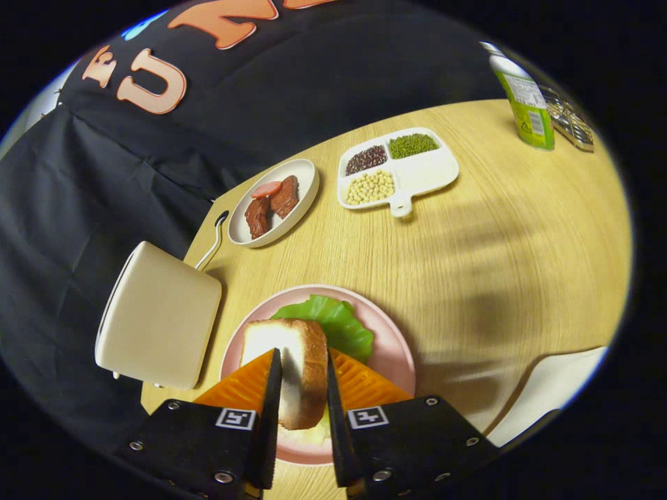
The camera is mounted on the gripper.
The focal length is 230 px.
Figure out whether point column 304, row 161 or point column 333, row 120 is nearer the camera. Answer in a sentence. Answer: Looking at point column 333, row 120 and point column 304, row 161, the camera sits closer to point column 304, row 161.
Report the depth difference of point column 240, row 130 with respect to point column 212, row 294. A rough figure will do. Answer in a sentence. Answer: With point column 212, row 294 set to zero depth, point column 240, row 130 sits at 11 inches.
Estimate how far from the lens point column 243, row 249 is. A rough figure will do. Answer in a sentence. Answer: The range from the camera to point column 243, row 249 is 15 inches.
